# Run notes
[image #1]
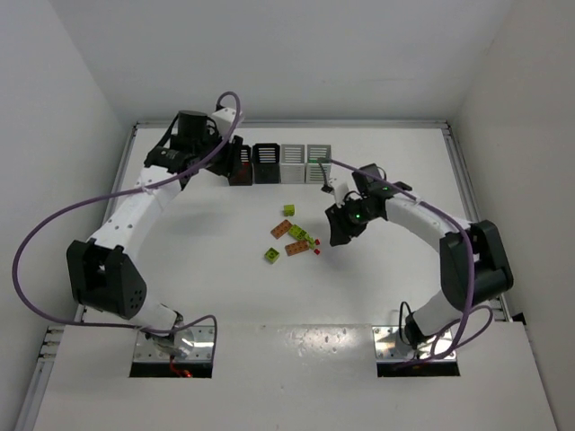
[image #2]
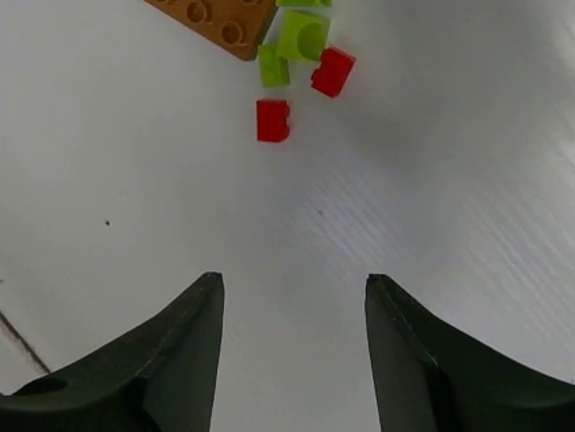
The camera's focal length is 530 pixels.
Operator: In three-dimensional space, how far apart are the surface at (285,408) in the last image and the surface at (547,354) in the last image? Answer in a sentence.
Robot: The estimated distance from the surface at (547,354) in the last image to the surface at (285,408) in the last image is 12.2 centimeters.
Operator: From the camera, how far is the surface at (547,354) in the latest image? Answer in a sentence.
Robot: The range from the camera to the surface at (547,354) in the latest image is 20.2 centimeters.
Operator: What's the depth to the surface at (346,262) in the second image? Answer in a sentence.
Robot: The surface at (346,262) in the second image sits 22.0 centimeters from the camera.
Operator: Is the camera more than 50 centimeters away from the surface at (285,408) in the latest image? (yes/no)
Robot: No.
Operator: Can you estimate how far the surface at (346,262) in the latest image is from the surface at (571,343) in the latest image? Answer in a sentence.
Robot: The straight-line distance between the surface at (571,343) in the latest image and the surface at (346,262) in the latest image is 9.1 centimeters.
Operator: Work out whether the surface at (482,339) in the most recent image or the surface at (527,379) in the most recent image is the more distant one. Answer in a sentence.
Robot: Between the surface at (482,339) in the most recent image and the surface at (527,379) in the most recent image, the more distant from the lens is the surface at (482,339) in the most recent image.
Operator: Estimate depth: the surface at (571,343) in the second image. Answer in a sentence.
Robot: The distance between the lens and the surface at (571,343) in the second image is 19.8 centimeters.
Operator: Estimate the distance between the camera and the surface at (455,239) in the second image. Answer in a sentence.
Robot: Along the camera's viewing axis, the surface at (455,239) in the second image is 20.1 centimeters out.
